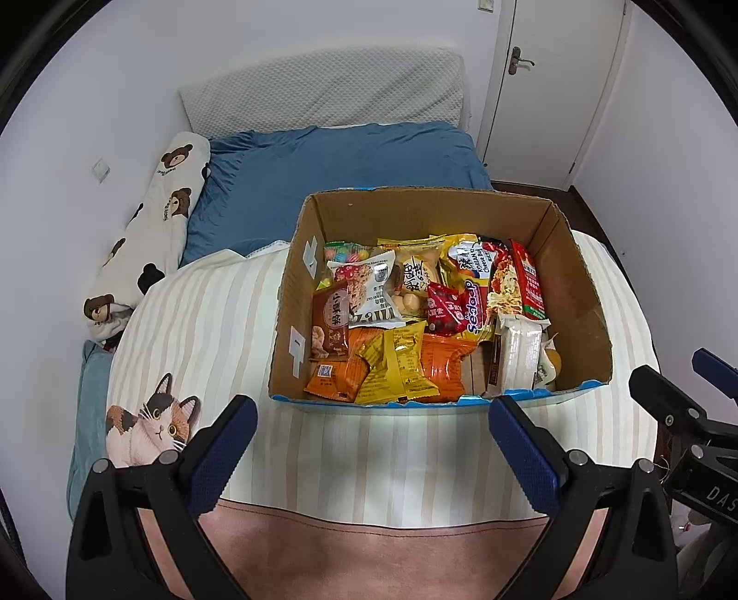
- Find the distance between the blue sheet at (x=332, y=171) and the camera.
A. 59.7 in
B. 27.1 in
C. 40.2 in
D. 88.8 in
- C
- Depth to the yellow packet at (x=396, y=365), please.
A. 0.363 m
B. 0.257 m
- B
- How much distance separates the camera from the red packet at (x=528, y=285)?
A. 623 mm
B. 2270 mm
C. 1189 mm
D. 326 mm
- D
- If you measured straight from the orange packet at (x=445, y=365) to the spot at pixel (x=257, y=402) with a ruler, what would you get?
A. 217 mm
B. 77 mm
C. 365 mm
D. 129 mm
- A
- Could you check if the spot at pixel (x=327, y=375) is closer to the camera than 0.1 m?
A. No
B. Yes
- A
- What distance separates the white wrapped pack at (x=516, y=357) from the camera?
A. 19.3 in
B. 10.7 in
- B
